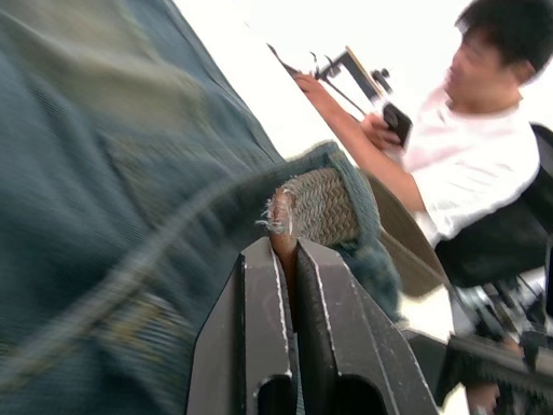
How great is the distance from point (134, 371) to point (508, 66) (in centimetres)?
104.2

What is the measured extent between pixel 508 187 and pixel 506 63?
0.26m

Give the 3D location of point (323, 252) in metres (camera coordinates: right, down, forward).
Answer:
(0.009, 0.009, 0.087)

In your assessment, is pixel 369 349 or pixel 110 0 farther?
pixel 110 0

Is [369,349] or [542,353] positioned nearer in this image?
[369,349]

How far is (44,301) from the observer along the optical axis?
0.10 metres

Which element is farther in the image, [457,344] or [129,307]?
[457,344]

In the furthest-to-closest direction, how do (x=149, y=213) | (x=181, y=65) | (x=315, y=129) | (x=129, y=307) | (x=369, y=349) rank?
(x=315, y=129)
(x=181, y=65)
(x=149, y=213)
(x=129, y=307)
(x=369, y=349)

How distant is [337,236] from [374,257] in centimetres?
2.2

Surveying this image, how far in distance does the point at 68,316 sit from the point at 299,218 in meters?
0.06

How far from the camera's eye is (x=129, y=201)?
0.14 metres

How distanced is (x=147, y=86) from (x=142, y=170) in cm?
7.2

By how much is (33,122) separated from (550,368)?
202 millimetres

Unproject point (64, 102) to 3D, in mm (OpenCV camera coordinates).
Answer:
(-77, -38, 148)

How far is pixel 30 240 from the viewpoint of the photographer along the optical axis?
0.10m

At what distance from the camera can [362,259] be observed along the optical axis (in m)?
0.14

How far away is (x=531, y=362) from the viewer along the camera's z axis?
0.556ft

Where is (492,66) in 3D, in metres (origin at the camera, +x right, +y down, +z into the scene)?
(0.456, -0.300, 0.937)

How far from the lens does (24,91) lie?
0.13 m

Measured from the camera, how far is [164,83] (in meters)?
0.23

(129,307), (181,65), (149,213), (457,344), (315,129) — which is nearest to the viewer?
(129,307)

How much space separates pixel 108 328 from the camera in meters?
0.10

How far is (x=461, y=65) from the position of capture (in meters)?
0.96
